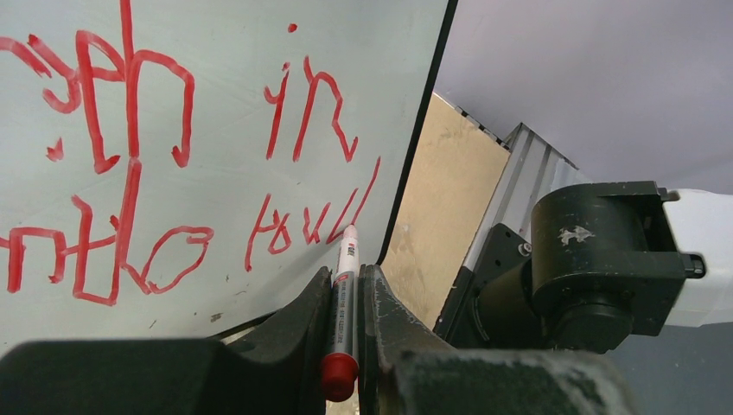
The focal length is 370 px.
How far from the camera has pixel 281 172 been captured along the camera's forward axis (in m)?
0.167

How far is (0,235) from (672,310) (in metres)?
0.290

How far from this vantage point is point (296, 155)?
16.6 cm

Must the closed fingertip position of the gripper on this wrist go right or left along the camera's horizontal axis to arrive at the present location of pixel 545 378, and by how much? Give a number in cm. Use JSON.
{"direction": "right", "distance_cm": 2.4}

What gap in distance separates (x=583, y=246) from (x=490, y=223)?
18.3 centimetres

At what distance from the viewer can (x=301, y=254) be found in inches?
8.15

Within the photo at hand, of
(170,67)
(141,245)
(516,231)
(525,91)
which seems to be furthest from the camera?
(525,91)

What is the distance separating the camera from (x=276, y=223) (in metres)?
0.183

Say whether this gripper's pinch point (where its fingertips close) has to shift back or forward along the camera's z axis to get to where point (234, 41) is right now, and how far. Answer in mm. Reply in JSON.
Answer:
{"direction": "back", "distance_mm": 24}

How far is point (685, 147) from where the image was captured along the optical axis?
42.8 centimetres

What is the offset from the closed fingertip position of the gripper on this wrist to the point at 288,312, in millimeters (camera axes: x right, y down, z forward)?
(-13, 1, -55)

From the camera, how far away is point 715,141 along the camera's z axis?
1.348 ft

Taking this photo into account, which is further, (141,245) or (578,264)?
(578,264)

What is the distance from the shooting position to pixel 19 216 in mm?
116

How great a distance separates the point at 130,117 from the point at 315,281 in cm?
8.0

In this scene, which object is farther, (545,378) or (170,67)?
(170,67)

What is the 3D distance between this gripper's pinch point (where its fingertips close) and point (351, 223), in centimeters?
7.1

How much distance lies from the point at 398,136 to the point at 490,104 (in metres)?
0.353

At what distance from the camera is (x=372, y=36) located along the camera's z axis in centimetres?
15.4

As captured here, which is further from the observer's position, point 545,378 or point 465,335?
point 465,335

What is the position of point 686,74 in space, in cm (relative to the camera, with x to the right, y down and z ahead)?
(33.0, -14.3, 38.5)

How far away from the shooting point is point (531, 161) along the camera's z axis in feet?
1.546

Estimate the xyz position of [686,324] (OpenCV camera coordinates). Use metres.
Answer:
(0.171, 0.062, 0.199)

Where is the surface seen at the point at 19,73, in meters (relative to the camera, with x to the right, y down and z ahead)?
(-0.094, -0.036, 0.098)

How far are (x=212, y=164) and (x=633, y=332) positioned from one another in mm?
235

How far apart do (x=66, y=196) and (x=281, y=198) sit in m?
0.079

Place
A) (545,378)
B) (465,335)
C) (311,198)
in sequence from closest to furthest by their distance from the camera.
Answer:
(545,378)
(311,198)
(465,335)
